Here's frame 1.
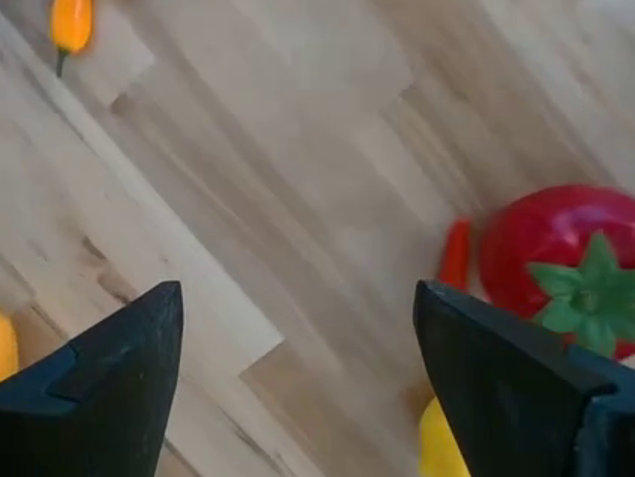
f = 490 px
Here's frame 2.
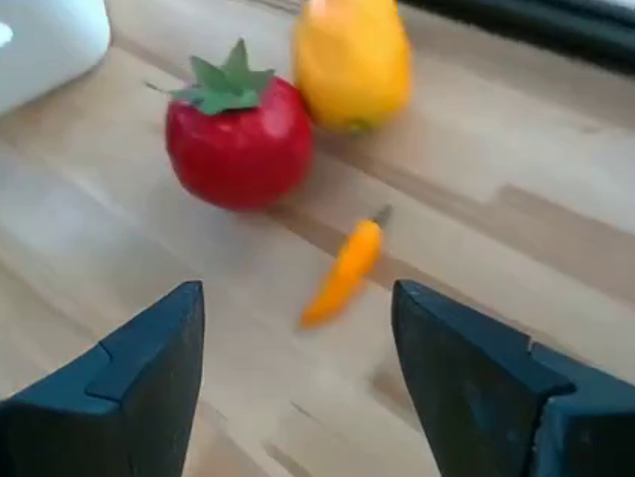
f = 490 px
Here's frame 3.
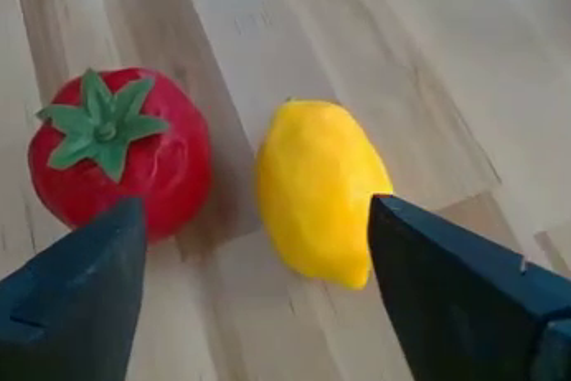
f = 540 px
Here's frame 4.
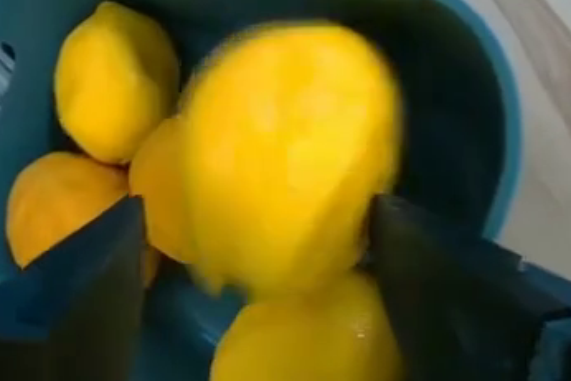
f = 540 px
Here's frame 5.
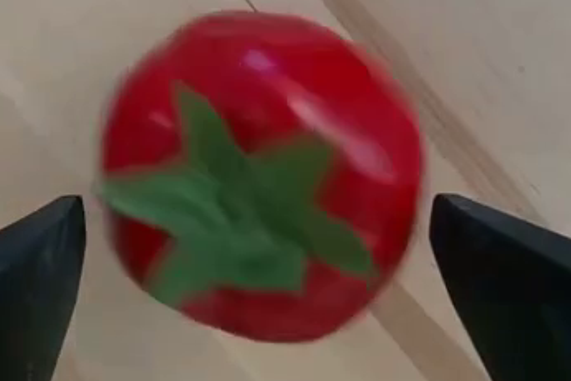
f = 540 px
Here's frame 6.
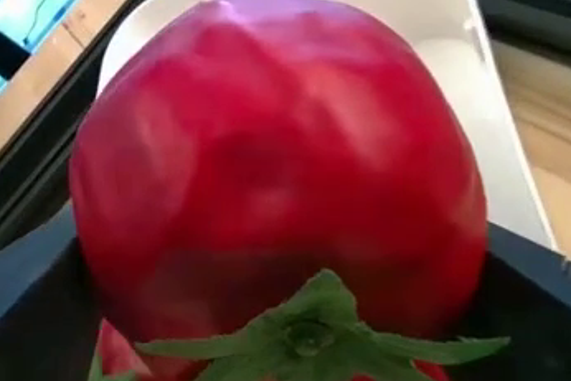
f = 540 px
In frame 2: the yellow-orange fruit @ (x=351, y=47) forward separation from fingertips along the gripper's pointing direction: 4.9 inches.
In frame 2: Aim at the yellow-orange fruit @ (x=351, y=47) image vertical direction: Up.
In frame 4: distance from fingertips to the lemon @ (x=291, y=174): 0.4 inches.
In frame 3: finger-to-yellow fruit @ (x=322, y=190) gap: 2.9 inches.
